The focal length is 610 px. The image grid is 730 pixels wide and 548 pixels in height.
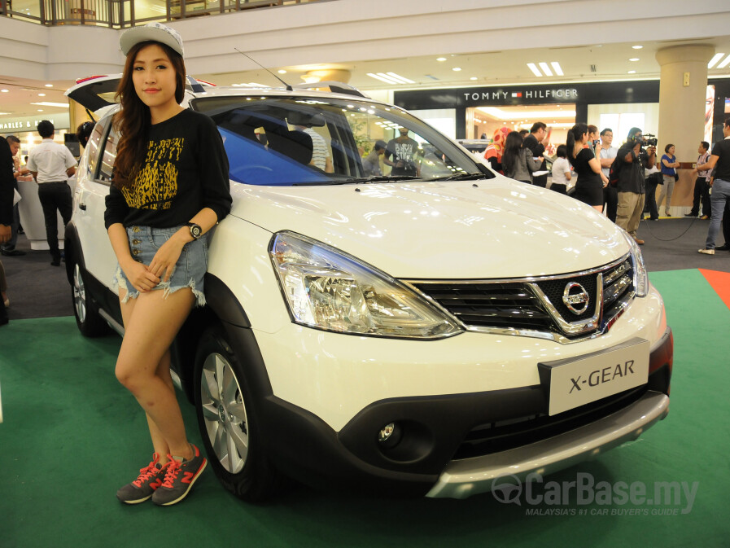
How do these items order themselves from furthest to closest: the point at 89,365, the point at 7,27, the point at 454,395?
the point at 7,27, the point at 89,365, the point at 454,395

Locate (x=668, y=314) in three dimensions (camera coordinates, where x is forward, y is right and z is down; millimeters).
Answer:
(4150, 2065, 277)

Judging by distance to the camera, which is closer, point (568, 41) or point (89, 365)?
point (89, 365)

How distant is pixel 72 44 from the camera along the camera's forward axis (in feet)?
47.7

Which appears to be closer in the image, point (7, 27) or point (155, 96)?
point (155, 96)

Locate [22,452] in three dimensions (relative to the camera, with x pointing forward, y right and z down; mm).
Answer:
(2370, -1332, 693)

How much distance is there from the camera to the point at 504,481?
152 cm

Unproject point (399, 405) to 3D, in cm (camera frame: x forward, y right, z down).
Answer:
(143, 8, 31)

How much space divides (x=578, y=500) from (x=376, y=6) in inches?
460

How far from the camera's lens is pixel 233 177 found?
206 cm

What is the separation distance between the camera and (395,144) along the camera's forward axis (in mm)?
2574

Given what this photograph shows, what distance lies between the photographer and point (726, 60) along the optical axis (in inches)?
530

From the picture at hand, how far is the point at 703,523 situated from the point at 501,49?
11.0 meters

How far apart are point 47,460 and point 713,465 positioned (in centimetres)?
245

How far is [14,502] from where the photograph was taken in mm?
2009

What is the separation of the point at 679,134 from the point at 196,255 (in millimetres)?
12576

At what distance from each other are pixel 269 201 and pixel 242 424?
667 mm

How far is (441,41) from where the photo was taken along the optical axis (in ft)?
39.0

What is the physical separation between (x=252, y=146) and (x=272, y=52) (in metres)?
11.9

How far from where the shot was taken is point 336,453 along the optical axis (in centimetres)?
147

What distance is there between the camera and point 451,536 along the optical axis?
5.92 feet

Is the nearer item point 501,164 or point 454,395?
point 454,395

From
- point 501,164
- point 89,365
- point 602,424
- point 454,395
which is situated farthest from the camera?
point 501,164
